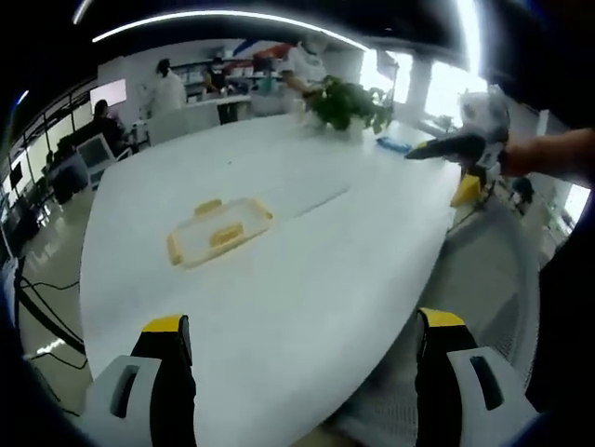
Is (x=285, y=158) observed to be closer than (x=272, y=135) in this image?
Yes

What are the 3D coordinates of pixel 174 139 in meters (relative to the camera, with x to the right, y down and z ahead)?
(-0.695, -0.452, 0.824)

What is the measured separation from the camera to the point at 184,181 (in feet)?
1.548

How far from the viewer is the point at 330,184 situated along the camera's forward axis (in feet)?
1.615

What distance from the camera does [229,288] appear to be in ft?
0.842

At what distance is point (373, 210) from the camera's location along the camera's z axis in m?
0.421

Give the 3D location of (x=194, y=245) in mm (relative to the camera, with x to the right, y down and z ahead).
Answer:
(-191, 39, 308)

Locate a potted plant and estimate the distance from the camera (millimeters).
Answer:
[349,104], 691 millimeters

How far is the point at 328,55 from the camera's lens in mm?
4396

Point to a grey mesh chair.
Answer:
[474, 307]

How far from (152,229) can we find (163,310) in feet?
0.645

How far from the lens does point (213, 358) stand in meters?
0.177

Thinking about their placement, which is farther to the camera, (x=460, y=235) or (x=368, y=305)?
(x=460, y=235)

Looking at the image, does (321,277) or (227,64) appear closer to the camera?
(321,277)

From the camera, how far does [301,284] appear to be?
0.273 m

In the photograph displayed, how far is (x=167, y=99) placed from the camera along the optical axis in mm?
1440

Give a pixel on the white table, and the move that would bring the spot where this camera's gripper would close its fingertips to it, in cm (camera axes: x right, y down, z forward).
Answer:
[279, 279], offset (-3.2, 3.1, 15.2)

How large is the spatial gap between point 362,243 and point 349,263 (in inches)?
2.15

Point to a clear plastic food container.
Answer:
(218, 234)

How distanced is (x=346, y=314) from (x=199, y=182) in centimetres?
46.2

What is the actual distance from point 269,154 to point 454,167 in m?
0.958
